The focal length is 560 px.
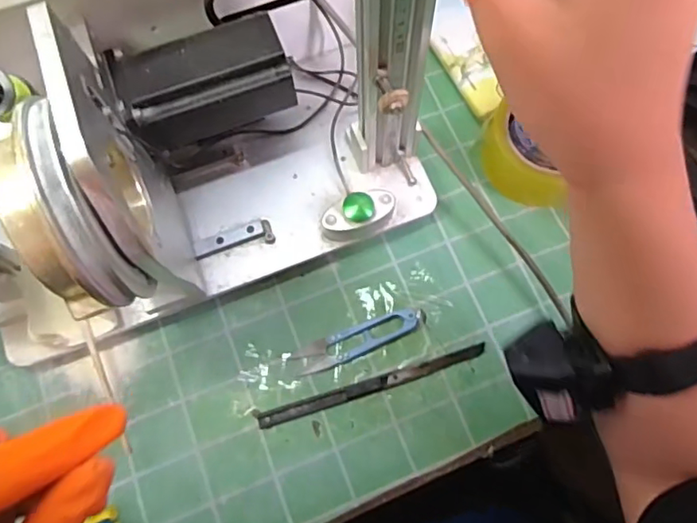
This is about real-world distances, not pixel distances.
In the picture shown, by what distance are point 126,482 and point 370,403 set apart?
185mm

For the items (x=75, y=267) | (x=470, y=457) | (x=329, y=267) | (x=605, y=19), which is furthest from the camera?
(x=329, y=267)

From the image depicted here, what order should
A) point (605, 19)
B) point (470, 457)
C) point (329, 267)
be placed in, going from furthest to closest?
point (329, 267)
point (470, 457)
point (605, 19)

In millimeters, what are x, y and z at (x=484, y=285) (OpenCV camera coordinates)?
(111, 19, 455)

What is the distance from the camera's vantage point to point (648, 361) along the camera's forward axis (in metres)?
0.266

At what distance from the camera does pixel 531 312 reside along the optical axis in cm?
44.0

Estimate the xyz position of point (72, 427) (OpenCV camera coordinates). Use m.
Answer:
(-0.101, 0.060, 0.212)

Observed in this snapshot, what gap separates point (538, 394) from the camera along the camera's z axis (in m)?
0.288

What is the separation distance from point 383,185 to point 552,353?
22.8cm

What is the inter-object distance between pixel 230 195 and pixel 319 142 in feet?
0.280

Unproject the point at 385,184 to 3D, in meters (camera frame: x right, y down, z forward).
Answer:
(0.031, -0.064, 0.464)

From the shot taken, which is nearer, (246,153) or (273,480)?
(273,480)

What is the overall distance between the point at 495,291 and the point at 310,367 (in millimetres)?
159

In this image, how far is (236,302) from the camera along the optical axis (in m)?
0.459

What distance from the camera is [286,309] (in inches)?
17.82

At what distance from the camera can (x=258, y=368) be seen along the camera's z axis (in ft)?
1.445

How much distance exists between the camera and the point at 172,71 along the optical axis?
1.239 ft

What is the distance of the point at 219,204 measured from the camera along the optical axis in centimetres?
46.0

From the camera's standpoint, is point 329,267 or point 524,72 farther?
point 329,267

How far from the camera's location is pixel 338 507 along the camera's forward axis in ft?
1.348

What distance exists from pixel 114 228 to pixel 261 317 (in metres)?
0.180

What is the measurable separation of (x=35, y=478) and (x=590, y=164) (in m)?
0.223
